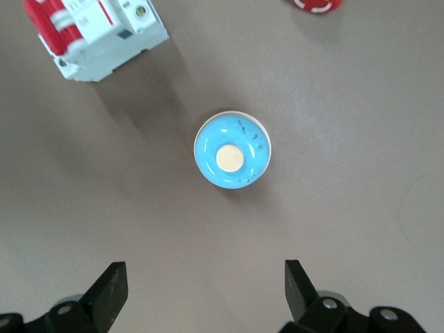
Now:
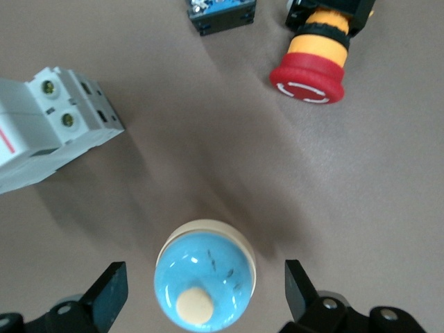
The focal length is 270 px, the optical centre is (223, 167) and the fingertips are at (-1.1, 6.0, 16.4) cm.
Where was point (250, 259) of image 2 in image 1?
[267, 136]
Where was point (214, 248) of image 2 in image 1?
[243, 120]
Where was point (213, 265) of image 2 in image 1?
[243, 129]
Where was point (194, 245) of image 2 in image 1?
[228, 118]
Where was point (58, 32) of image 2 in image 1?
out of view
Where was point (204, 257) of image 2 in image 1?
[236, 124]
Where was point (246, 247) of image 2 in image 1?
[264, 129]
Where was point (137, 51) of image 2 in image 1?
out of view
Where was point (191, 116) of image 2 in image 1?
[222, 26]
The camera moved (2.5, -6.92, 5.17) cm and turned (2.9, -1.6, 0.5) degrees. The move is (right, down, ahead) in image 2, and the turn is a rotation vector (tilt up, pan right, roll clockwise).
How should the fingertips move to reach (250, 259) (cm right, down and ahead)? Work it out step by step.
Same point in image 1: (267, 136)
Lens distortion: small
Corrected for the turn = (267, 136) rotated by (-2.9, 1.6, -0.5) degrees = (274, 149)
Disparity in y = 149 − 259 = -110 px
Pixels from centre = 149 − 167 = -18 px
Depth = (focal length × move down − pixels from centre × move ahead) ÷ disparity = (270 × (-6.92) − (-18) × 5.17) ÷ (-110) = (-1868.4 − (-93.06)) ÷ (-110) = -1775.34 ÷ (-110) = 16.1 cm
Right of the camera = (x − centre x) × depth ÷ focal length = (250 − 223) × 16.1 ÷ 270 = 1.6 cm
Down from the camera = (y − centre y) × depth ÷ focal length = (259 − 167) × 16.1 ÷ 270 = 5.5 cm
From the fingertips = (right, down, depth) − fingertips = (1.6, 5.5, 16.1) − (-1.1, 6.0, 16.4) = (2.7, -0.5, -0.3) cm
If I closed now, would that point be between the fingertips? maybe
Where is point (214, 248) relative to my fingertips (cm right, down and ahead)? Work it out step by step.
Same point in image 1: (243, 120)
Lens distortion: small
Corrected for the turn = (243, 120) rotated by (-2.9, 1.6, -0.5) degrees = (250, 134)
Disparity in y = 134 − 248 = -114 px
Pixels from centre = 134 − 167 = -33 px
Depth = (focal length × move down − pixels from centre × move ahead) ÷ disparity = (270 × (-6.92) − (-33) × 5.17) ÷ (-114) = (-1868.4 − (-170.61)) ÷ (-114) = -1697.79 ÷ (-114) = 14.9 cm
Right of the camera = (x − centre x) × depth ÷ focal length = (214 − 223) × 14.9 ÷ 270 = -0.5 cm
Down from the camera = (y − centre y) × depth ÷ focal length = (248 − 167) × 14.9 ÷ 270 = 4.5 cm
From the fingertips = (right, down, depth) − fingertips = (-0.5, 4.5, 14.9) − (-1.1, 6.0, 16.4) = (0.6, -1.5, -1.5) cm
If I closed now, would that point be between the fingertips? maybe
